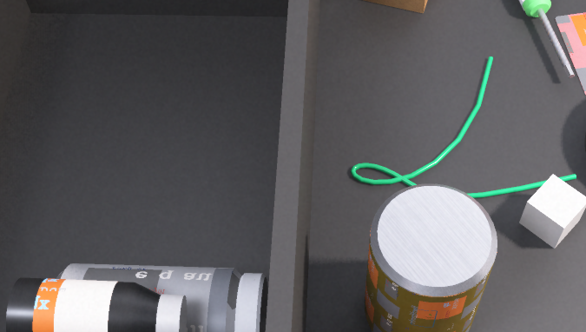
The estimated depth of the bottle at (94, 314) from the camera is 48.8 centimeters.
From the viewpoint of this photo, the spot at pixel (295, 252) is 44.2 centimeters away.
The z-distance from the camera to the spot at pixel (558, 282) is 61.0 centimeters.
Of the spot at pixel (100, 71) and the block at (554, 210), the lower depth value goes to the block at (554, 210).
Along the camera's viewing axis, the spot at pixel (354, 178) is 65.9 centimeters out.
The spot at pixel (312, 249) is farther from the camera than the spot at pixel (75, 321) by 14.3 centimeters.
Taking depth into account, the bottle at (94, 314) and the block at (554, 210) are 31.7 centimeters apart.
